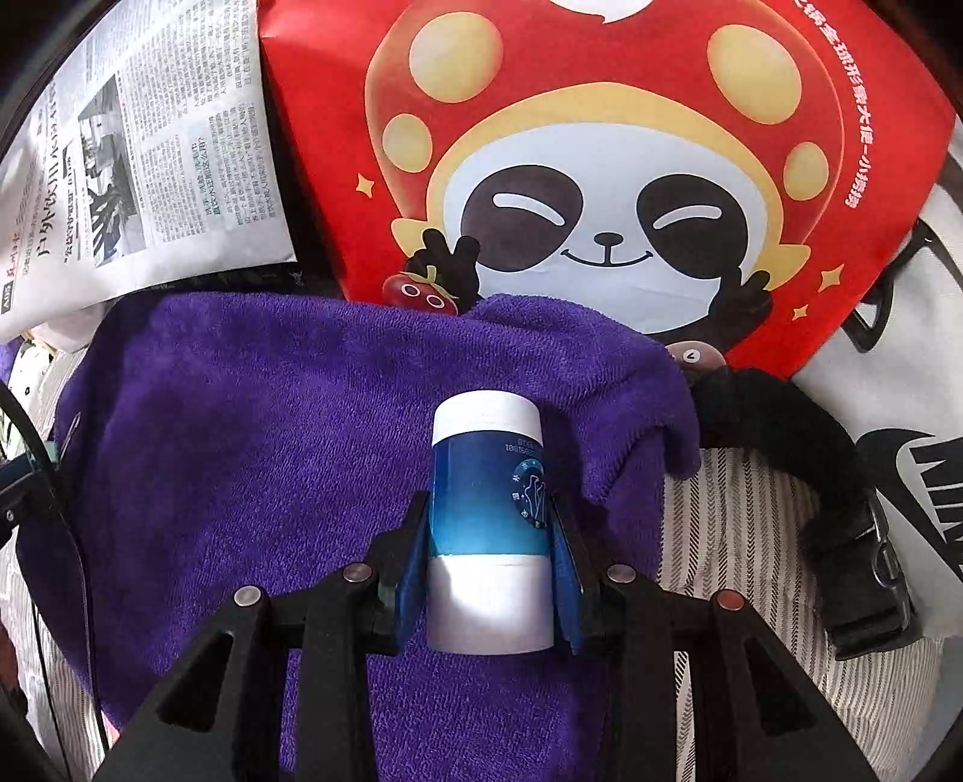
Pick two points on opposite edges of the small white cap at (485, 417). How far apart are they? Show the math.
Real size: about 3.2 cm
Opposite edges: (434, 418), (539, 416)
Size in the image = sqrt((539 - 434)^2 + (418 - 416)^2) = 105 px
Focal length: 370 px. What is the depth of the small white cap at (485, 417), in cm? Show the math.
Depth = focal length * real size / size in the image = 370 * 3.2 / 105 = 11.3 cm
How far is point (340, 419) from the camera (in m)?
0.144
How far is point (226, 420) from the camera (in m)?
0.145
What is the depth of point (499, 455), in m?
0.102
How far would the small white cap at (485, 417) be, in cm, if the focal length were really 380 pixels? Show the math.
Depth = focal length * real size / size in the image = 380 * 3.2 / 105 = 11.6 cm
